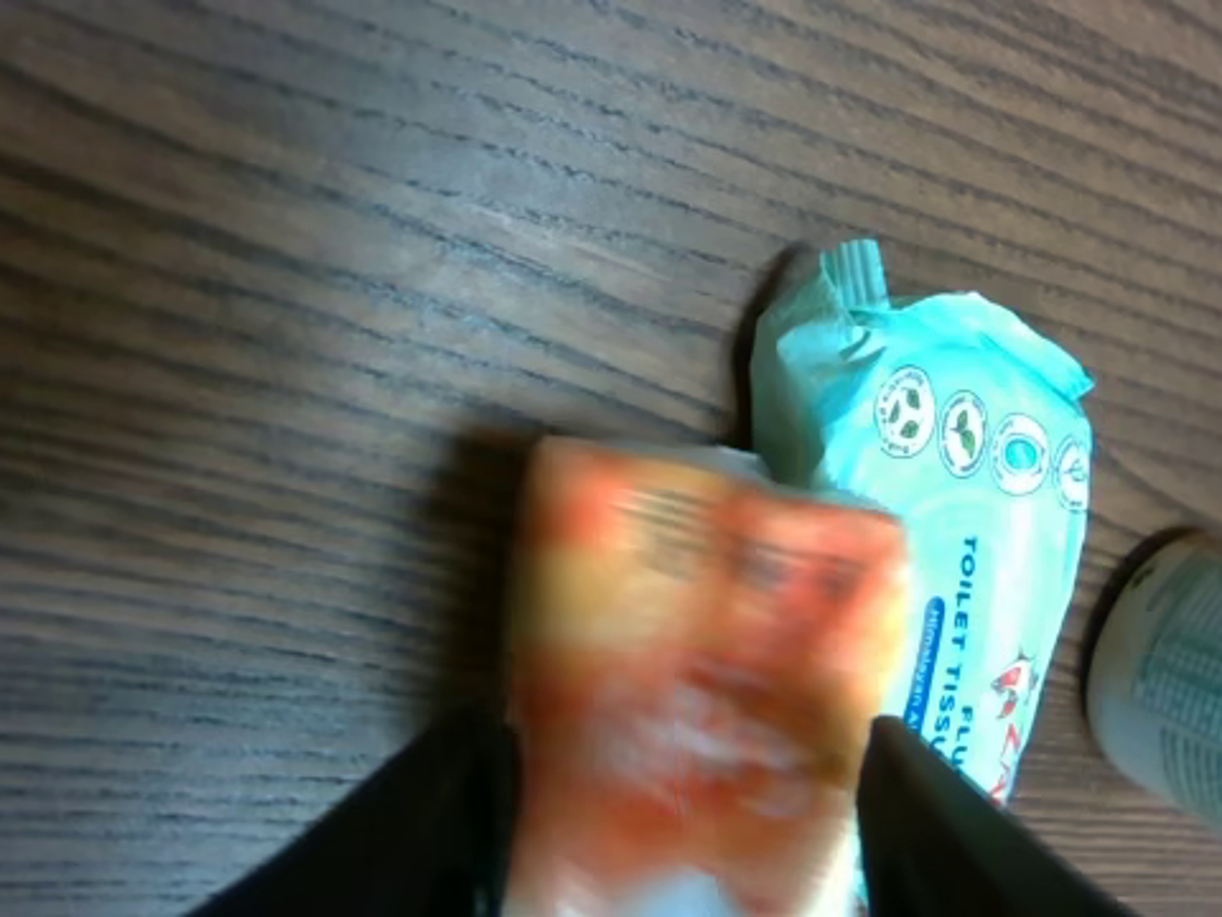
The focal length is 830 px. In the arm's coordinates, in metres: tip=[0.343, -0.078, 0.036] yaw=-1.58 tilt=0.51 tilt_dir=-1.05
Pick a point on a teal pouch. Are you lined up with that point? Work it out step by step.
Teal pouch: at (920, 416)
Going straight down, the gripper lands at: (664, 747)
Error right in the picture ≈ 0.054 m
Error up in the picture ≈ 0.033 m
Picture right, in the arm's axes = (cos(yaw), sin(yaw)) = (cos(-1.58), sin(-1.58)) = (-0.009, -1.000)
Picture up, in the arm's axes = (-sin(yaw), cos(yaw)) = (1.000, -0.009)
Move = error right × picture right + error up × picture up = 0.054 × (-0.009, -1.000) + 0.033 × (1.000, -0.009) = (0.033, -0.054) m
Goal = tip + move = (0.343, -0.078) + (0.033, -0.054) = (0.376, -0.132) m
Length of the move = √(0.033² + (-0.054)²) = 0.063 m
Lined up (within 0.02 m)? 0.063 ≥ 0.02, so no
